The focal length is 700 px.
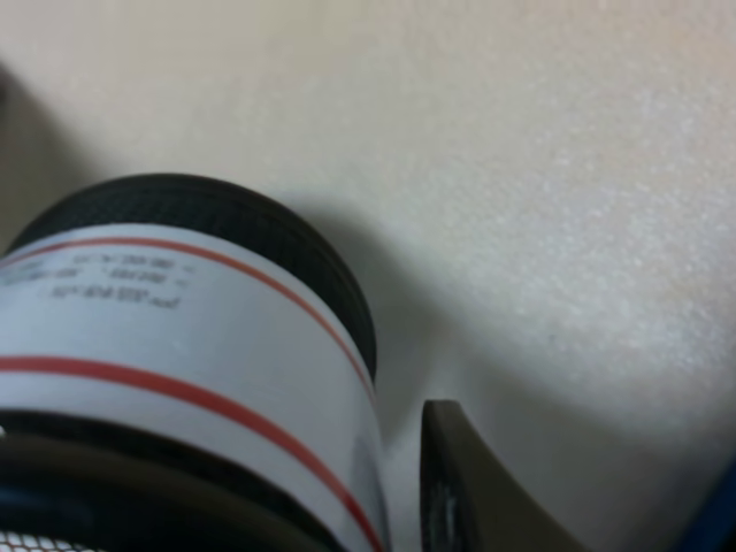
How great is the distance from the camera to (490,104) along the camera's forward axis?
0.157m

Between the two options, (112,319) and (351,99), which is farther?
(351,99)

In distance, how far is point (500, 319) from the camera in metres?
0.173

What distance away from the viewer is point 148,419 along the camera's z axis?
7.4 centimetres

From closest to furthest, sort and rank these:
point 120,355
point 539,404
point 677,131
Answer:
point 120,355 < point 677,131 < point 539,404

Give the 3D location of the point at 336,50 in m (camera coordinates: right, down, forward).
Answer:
(-0.008, -0.051, 0.159)

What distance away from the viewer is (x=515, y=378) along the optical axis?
0.582 feet

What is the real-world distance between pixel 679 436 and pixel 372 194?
0.317 feet

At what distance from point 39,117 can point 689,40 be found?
0.494ft

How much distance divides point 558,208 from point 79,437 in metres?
0.120

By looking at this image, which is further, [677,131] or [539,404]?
[539,404]

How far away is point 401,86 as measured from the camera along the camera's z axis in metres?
0.159

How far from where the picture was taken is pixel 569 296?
0.168m

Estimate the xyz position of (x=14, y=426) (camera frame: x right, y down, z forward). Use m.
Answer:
(-0.036, 0.015, 0.072)

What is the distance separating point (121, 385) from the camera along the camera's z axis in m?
0.076

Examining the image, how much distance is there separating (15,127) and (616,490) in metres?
0.178

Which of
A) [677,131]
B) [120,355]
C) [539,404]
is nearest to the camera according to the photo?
[120,355]

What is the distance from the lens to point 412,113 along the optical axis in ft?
0.527

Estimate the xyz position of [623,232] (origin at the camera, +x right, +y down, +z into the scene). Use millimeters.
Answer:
(58, -10, 162)

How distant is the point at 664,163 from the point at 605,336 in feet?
0.140

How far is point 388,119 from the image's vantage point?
0.530 ft

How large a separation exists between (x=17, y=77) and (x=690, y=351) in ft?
0.574
